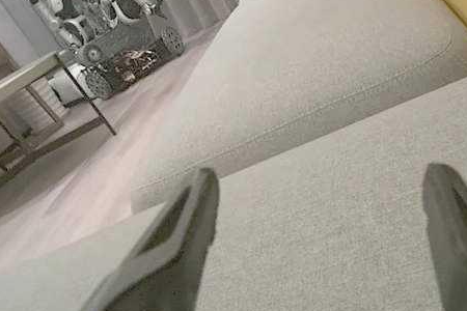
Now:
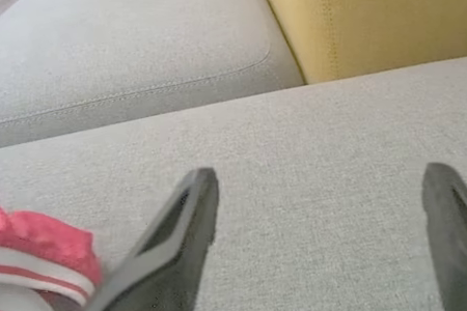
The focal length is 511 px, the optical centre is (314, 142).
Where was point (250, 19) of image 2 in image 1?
[424, 10]
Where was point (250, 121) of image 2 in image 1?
[458, 109]
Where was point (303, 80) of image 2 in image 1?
out of view
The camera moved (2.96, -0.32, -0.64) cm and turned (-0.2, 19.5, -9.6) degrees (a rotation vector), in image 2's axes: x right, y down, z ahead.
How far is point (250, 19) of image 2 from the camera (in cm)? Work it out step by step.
In image 1: (424, 10)
Lens distortion: small
Without the rotation = (424, 10) rotated by (0.2, -19.5, 9.6) degrees = (269, 16)
Shift in x = 269 − 250 = 19 px
Pixels from centre = 269 − 314 = -45 px
Depth = (focal length × move right − pixels from centre × move ahead) / shift = (511 × 2.96 − (-45) × (-0.64)) / 19 = (1512.56 − 28.8) / 19 = 1483.76 / 19 = 78.1 cm
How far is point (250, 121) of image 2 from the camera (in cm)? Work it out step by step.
In image 1: (458, 109)
Lens distortion: small
Without the rotation = (458, 109) rotated by (0.2, -19.5, 9.6) degrees = (285, 118)
Shift in x = 285 − 250 = 35 px
Pixels from centre = 285 − 314 = -29 px
Depth = (focal length × move right − pixels from centre × move ahead) / shift = (511 × 2.96 − (-29) × (-0.64)) / 35 = (1512.56 − 18.56) / 35 = 1494 / 35 = 42.7 cm
